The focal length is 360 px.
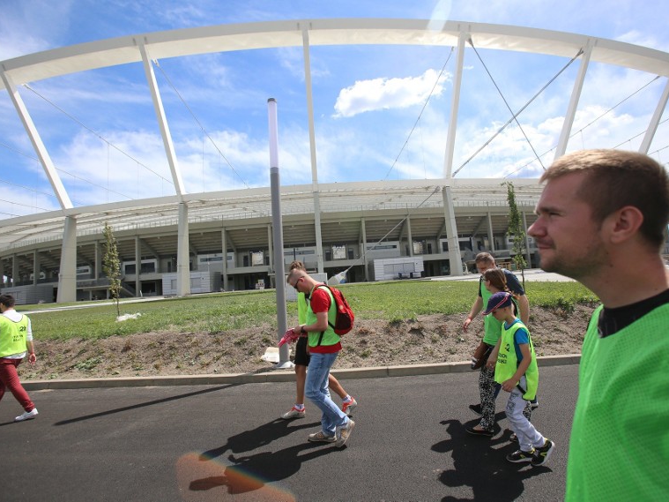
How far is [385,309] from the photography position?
1006 cm

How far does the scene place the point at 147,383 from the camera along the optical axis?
6604 millimetres

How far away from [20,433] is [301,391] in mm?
3636

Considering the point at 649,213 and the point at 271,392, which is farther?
the point at 271,392

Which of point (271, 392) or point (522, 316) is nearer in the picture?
point (522, 316)

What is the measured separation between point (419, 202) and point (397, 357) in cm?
4088

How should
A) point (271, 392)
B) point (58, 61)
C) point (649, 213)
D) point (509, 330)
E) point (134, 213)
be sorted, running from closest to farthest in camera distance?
point (649, 213)
point (509, 330)
point (271, 392)
point (58, 61)
point (134, 213)

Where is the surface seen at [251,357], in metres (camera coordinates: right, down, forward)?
(-1.67, 2.15, 7.33)

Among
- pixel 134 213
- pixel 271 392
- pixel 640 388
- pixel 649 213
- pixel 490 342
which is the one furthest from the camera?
pixel 134 213

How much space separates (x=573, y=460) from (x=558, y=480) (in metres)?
2.58

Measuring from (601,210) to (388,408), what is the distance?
4328 millimetres

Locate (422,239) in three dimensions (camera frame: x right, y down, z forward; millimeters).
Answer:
(14015, -1792, 57058)

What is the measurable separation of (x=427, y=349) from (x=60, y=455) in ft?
18.3

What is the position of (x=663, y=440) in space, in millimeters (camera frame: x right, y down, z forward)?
(665, 384, 717)

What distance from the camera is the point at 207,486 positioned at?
10.4ft

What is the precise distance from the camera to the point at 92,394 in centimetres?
627

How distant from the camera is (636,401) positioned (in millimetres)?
771

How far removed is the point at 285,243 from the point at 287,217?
7.23m

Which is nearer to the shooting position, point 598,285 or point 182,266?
point 598,285

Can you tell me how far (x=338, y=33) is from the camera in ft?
87.4

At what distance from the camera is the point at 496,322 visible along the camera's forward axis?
13.4ft

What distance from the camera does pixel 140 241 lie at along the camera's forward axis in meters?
52.1

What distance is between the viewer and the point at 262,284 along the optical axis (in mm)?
50724
